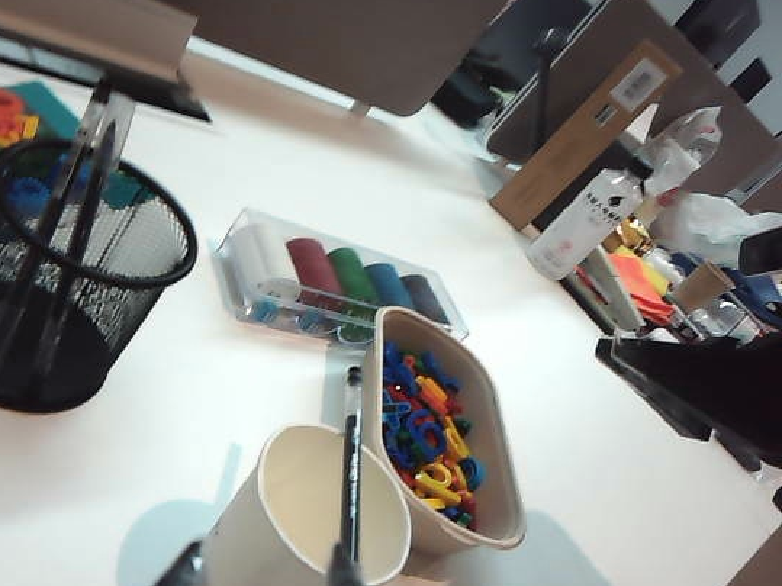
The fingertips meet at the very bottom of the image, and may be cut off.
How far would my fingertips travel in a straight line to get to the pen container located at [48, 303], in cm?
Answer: about 21.3 cm
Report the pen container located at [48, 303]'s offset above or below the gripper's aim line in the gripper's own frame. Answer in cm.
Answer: down: 5.3 cm
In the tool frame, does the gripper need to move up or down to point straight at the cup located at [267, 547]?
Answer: down
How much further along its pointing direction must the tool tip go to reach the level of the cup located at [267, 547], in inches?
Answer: about 4.1 in
